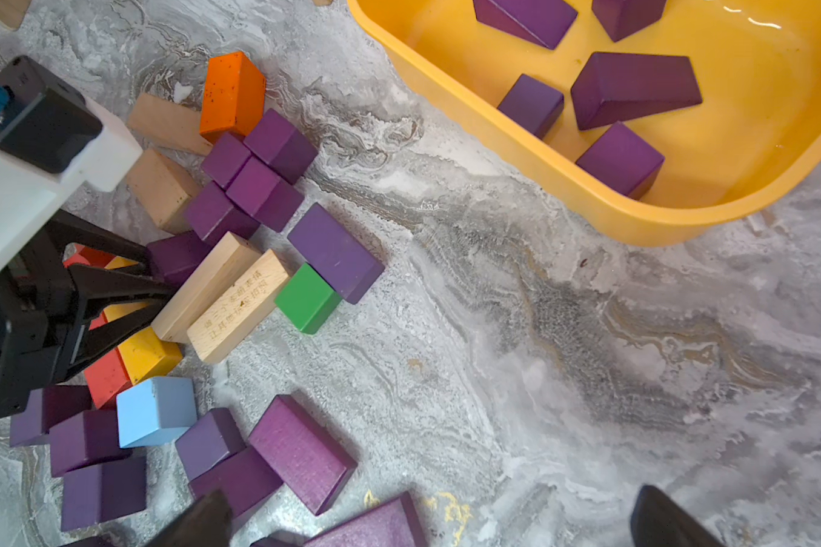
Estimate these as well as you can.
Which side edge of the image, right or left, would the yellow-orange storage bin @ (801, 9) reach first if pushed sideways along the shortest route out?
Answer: right
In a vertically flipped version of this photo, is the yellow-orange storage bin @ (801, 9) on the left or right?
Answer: right
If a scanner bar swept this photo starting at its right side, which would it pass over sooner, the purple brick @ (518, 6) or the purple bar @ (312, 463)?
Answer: the purple brick
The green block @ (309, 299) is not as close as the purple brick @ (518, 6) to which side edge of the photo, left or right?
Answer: right
